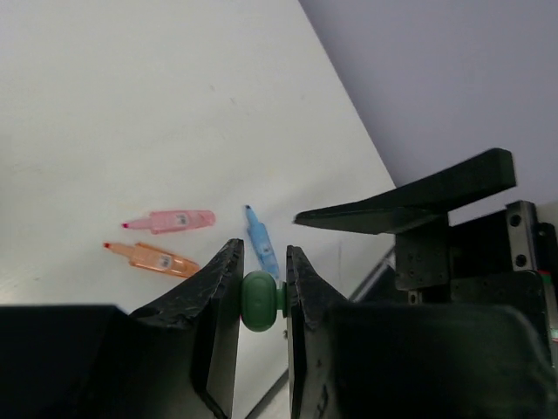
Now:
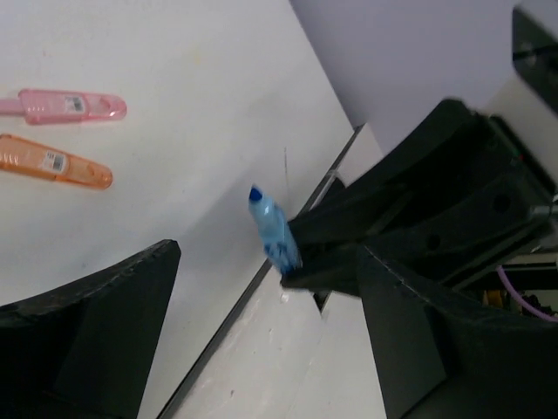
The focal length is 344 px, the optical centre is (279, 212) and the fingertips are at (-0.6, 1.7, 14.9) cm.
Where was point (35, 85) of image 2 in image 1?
[158, 207]
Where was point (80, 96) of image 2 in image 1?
[185, 213]
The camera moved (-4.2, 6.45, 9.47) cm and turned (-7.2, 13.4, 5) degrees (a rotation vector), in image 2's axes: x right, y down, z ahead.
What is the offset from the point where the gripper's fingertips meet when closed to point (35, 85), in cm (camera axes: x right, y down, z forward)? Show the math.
In image 1: (158, 207)
Lens distortion: small
With the camera's turn undone = (158, 207) rotated by (7.2, -13.4, -5) degrees = (54, 176)
Disparity in y = 176 − 85 = 91 px
Pixels from centre = 176 − 212 = -36 px
Depth = (focal length × move down − pixels from centre × move ahead) ÷ disparity = (344 × 6.45 − (-36) × 9.47) ÷ 91 = (2218.8 − (-340.92)) ÷ 91 = 2559.72 ÷ 91 = 28.1 cm
Right of the camera ≈ -20.2 cm
Down from the camera ≈ -10.6 cm
Offset = (right, down, depth) − fingertips = (-20.2, -10.6, 28.1) − (-0.6, 1.7, 14.9) = (-19.6, -12.3, 13.2) cm
Between the fingers? no
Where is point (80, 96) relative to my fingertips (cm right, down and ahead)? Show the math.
In image 1: (185, 213)
Lens distortion: small
With the camera's turn undone = (185, 213) rotated by (7.2, -13.4, -5) degrees = (88, 180)
Disparity in y = 180 − 96 = 84 px
Pixels from centre = 180 − 212 = -32 px
Depth = (focal length × move down − pixels from centre × move ahead) ÷ disparity = (344 × 6.45 − (-32) × 9.47) ÷ 84 = (2218.8 − (-303.04)) ÷ 84 = 2521.84 ÷ 84 = 30.0 cm
Right of the camera ≈ -17.6 cm
Down from the camera ≈ -10.3 cm
Offset = (right, down, depth) − fingertips = (-17.6, -10.3, 30.0) − (-0.6, 1.7, 14.9) = (-17.0, -12.0, 15.1) cm
Between the fingers? no
